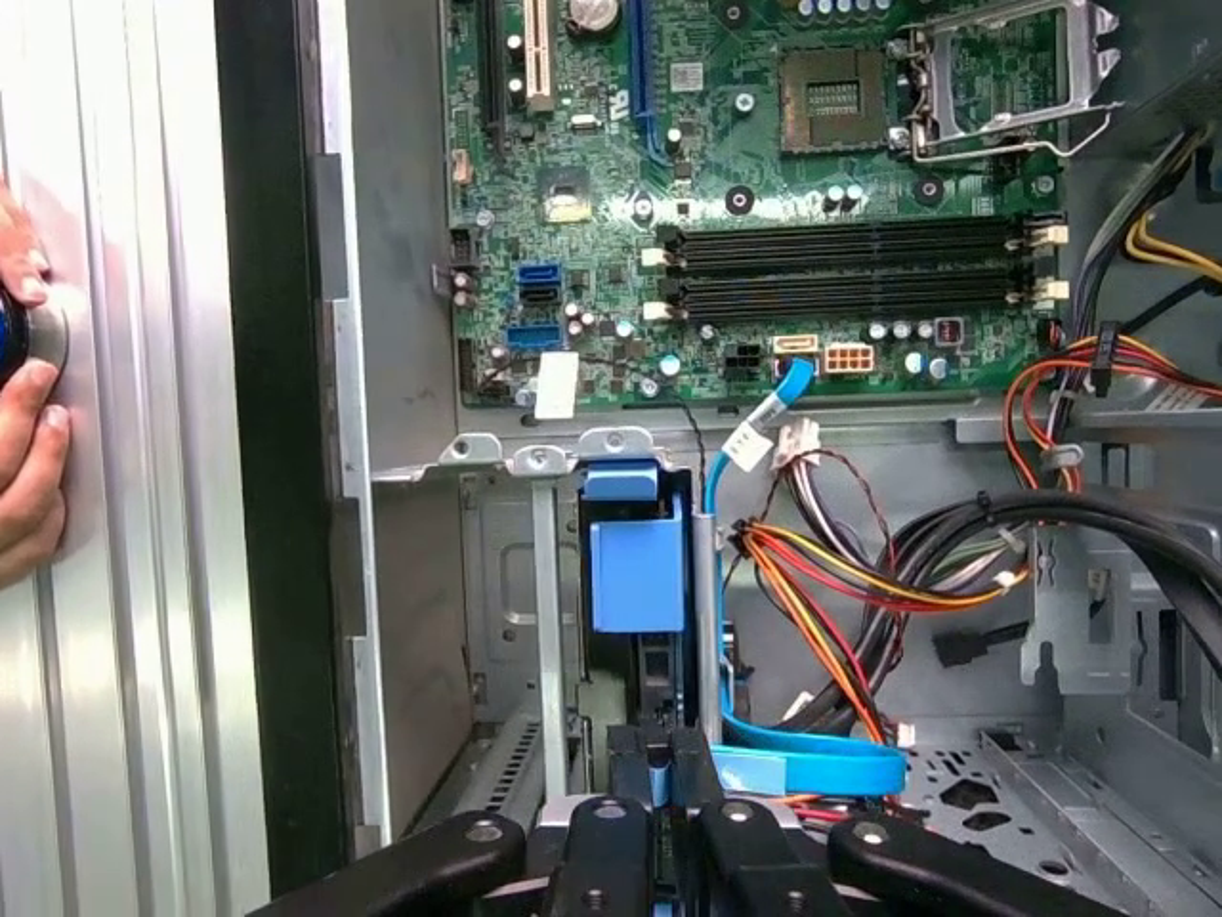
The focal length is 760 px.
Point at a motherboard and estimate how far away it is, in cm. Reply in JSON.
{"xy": [697, 201], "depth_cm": 30.4}
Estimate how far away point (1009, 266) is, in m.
0.292
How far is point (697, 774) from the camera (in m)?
0.131
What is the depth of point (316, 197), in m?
0.164
